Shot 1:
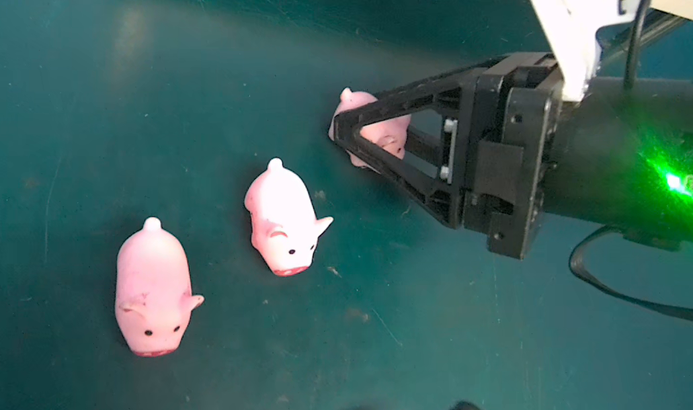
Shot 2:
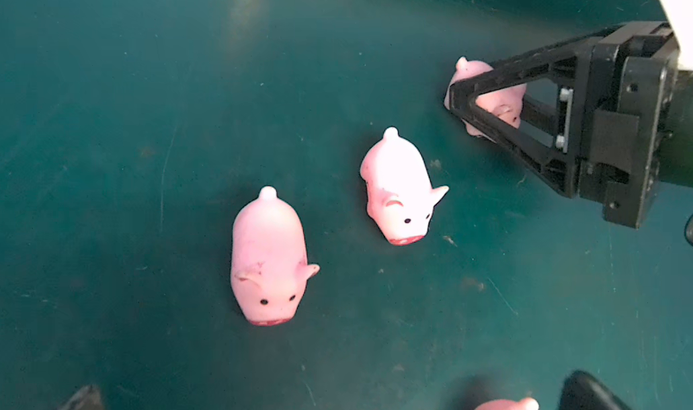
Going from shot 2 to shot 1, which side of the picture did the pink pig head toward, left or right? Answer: left
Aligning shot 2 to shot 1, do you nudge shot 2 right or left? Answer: left
